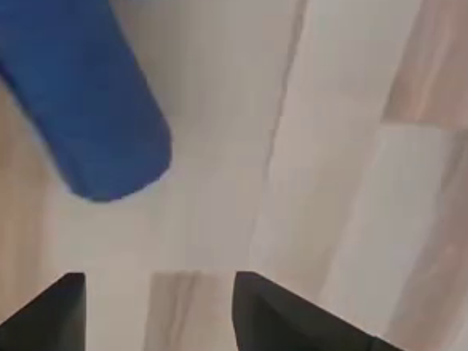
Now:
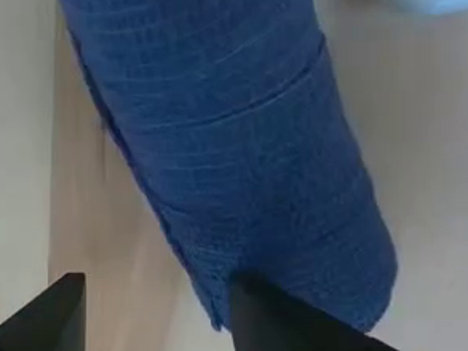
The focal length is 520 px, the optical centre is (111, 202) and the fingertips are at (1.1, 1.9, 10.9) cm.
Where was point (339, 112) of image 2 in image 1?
[133, 58]
